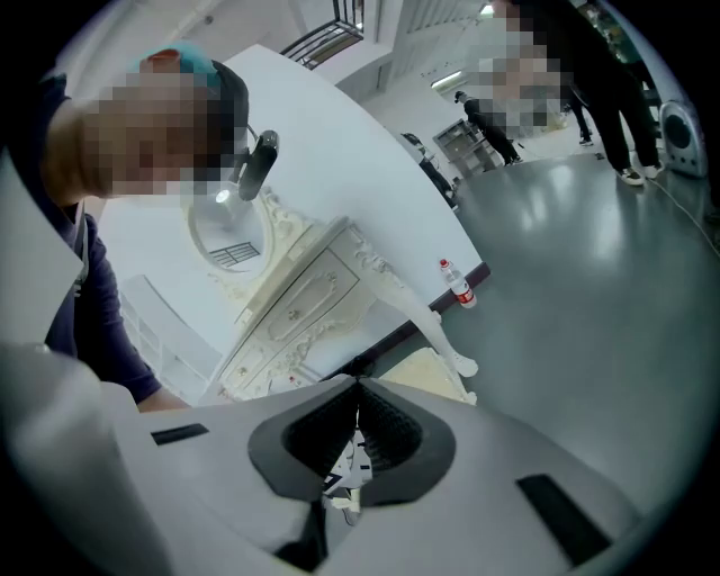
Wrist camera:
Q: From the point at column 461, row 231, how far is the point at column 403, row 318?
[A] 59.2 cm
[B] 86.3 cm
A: A
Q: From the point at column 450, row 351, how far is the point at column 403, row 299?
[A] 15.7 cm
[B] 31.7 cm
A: B
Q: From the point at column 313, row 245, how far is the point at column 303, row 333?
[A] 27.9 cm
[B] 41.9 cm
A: A
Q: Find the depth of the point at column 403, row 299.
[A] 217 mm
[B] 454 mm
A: B
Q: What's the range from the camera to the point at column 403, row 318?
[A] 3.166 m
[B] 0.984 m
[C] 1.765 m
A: B
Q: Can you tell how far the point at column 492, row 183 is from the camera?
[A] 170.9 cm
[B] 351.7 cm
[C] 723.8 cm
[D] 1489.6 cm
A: A
